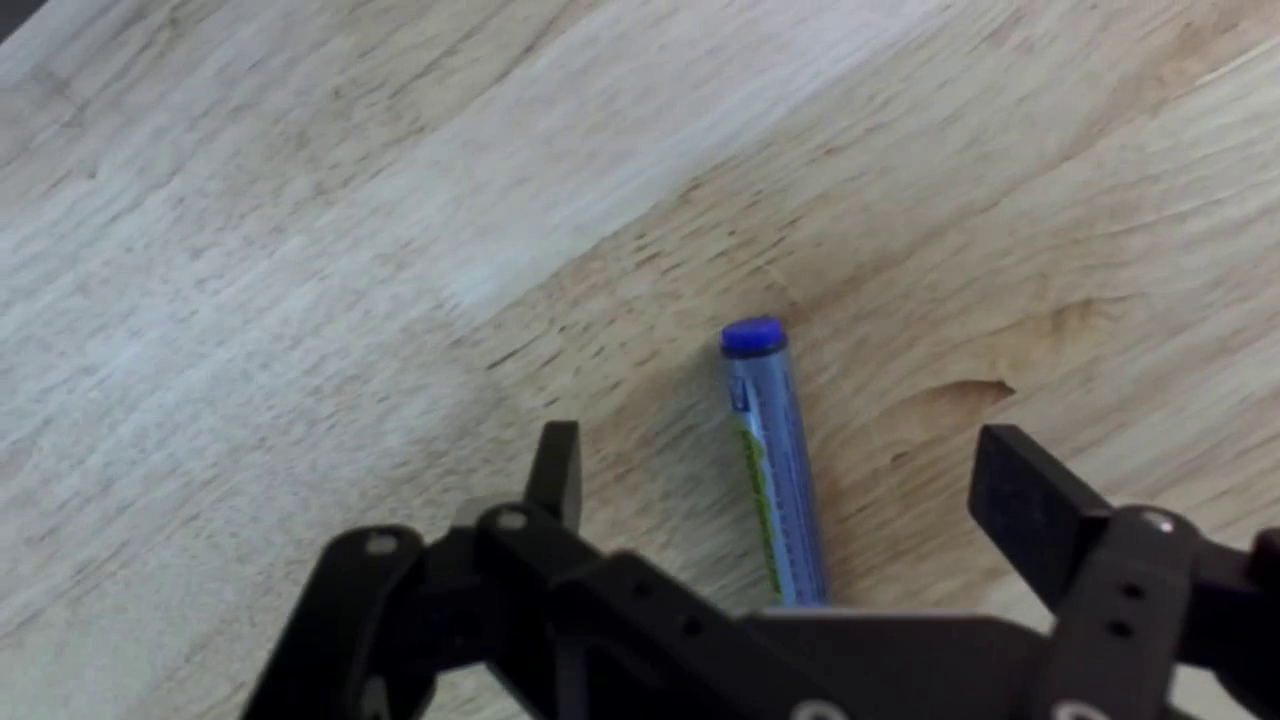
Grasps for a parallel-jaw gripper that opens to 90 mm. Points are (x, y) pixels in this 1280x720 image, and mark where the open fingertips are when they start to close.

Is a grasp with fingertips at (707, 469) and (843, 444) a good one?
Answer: Yes

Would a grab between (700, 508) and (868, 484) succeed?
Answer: Yes

